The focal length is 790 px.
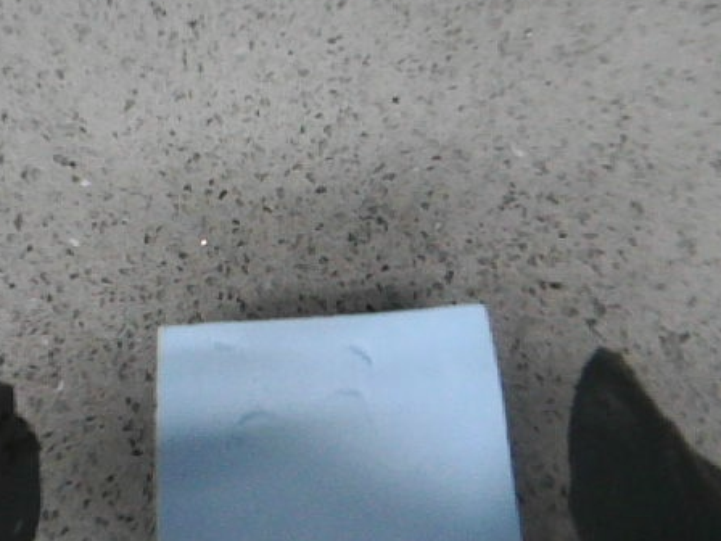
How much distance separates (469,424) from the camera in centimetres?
13.6

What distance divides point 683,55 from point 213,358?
0.160 metres

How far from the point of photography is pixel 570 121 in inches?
8.47

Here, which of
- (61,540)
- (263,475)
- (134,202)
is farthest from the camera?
(134,202)

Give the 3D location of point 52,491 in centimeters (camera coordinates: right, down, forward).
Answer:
(-7.3, 5.2, 18.5)

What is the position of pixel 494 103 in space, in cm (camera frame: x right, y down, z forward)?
(3.6, -4.5, 21.5)

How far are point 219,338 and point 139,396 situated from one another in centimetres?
6.4

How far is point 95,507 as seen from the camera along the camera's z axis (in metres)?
0.185

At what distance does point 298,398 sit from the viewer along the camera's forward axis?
136mm

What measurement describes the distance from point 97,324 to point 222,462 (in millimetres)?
78

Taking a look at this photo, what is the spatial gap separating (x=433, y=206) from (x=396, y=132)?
2.3cm

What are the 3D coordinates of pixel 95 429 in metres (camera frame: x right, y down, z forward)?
(-0.064, 0.038, 0.189)

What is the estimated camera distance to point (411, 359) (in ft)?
0.455

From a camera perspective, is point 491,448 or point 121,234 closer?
point 491,448

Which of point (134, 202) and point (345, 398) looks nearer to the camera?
point (345, 398)

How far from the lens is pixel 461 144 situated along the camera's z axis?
212mm

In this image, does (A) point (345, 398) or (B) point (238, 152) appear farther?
(B) point (238, 152)

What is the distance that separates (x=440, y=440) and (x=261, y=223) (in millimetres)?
89

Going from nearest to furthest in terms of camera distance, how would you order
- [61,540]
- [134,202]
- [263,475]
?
[263,475], [61,540], [134,202]

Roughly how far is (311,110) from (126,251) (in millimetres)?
62

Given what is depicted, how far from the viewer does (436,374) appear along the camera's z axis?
0.454 feet

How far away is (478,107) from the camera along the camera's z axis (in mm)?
215

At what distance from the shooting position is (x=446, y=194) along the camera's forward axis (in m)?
0.208
